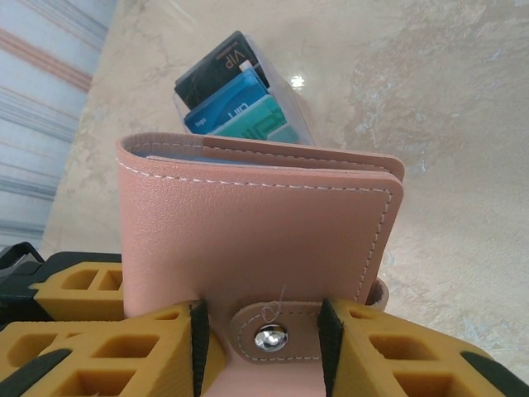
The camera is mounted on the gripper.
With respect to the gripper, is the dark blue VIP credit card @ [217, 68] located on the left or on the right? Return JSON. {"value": "left"}
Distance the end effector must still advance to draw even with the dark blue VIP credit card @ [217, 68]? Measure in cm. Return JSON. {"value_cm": 26.6}
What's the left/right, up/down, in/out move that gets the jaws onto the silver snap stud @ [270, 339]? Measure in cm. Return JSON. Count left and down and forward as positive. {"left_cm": -0.2, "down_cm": 0.7, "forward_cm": -0.3}
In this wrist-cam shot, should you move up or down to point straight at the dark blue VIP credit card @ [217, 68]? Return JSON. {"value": "up"}
